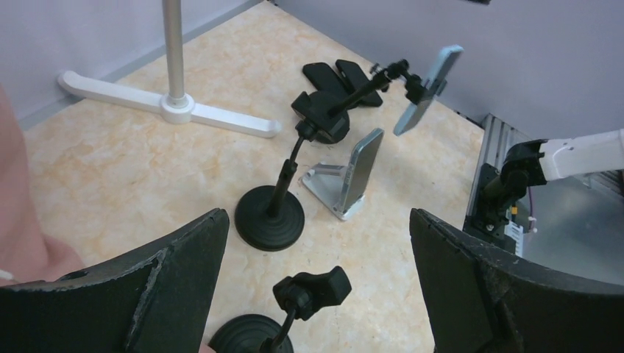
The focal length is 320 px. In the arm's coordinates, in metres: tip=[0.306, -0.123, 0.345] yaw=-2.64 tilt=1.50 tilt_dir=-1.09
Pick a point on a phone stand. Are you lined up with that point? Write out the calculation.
Phone stand: at (328, 180)
Going straight down, the gripper lands at: (276, 303)
Gap right in the picture ~ 0.096 m
Gap up in the picture ~ 0.263 m
Picture right, in the arm's axes = (cos(yaw), sin(yaw)) = (cos(-2.64), sin(-2.64)) = (-0.877, -0.481)
Picture up, in the arm's axes = (-sin(yaw), cos(yaw)) = (0.481, -0.877)
Move = gap right * picture right + gap up * picture up = 0.096 * (-0.877, -0.481) + 0.263 * (0.481, -0.877) = (0.042, -0.277) m
Goal = tip + move = (0.306, -0.123) + (0.042, -0.277) = (0.348, -0.400) m
Distance to move = sqrt(0.042**2 + (-0.277)**2) = 0.280 m
Lined up (within 0.02 m)? 0.280 >= 0.02, so no
